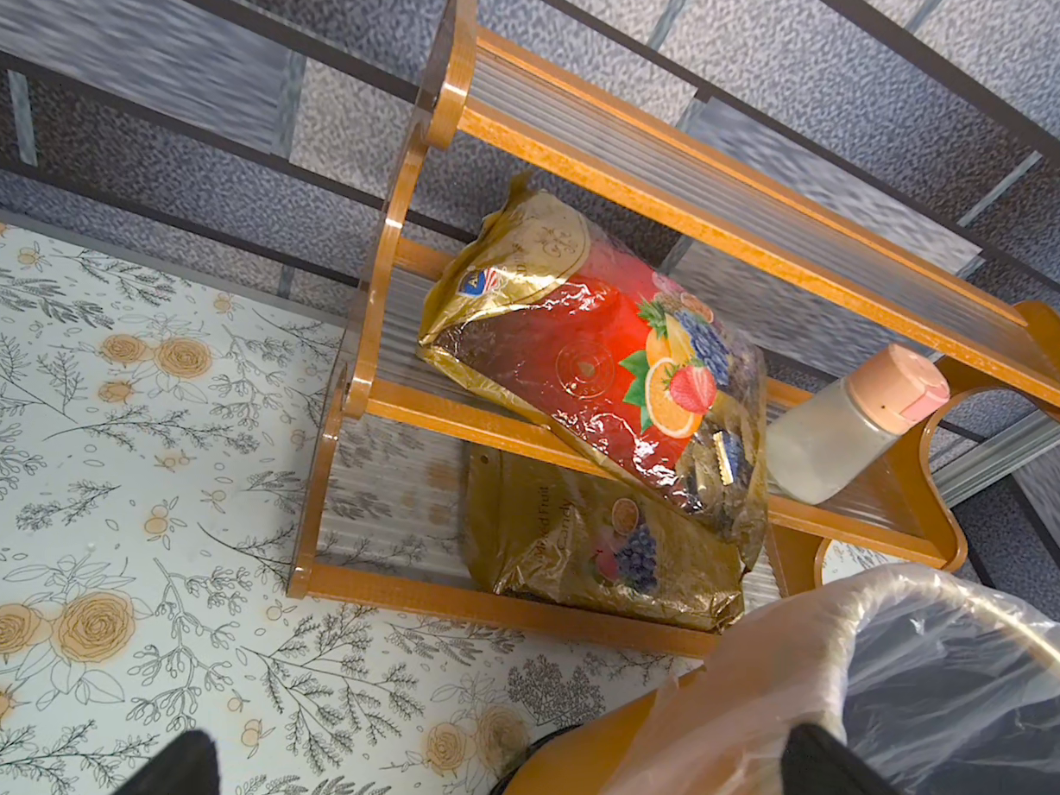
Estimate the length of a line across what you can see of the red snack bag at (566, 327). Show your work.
Physical size: about 22.1 cm
Edges: (456, 258), (762, 451)
Apparent size = sqrt((762 - 456)^2 + (451 - 258)^2) = 362 px
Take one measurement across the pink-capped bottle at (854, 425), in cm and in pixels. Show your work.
Physical size: about 5.6 cm
Edges: (828, 387), (878, 458)
Apparent size = sqrt((878 - 828)^2 + (458 - 387)^2) = 87 px
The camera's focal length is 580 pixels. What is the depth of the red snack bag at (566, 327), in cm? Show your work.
Distance = focal length * physical size / apparent size = 580 * 22.1 / 362 = 35.4 cm
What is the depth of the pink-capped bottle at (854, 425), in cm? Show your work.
Distance = focal length * physical size / apparent size = 580 * 5.6 / 87 = 37.3 cm
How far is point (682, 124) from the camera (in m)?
0.466
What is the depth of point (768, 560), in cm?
62.0
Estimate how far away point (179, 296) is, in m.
0.495
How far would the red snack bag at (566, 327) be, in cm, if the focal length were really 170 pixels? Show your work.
Distance = focal length * physical size / apparent size = 170 * 22.1 / 362 = 10.4 cm
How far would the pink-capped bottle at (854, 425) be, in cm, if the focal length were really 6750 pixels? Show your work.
Distance = focal length * physical size / apparent size = 6750 * 5.6 / 87 = 434.5 cm
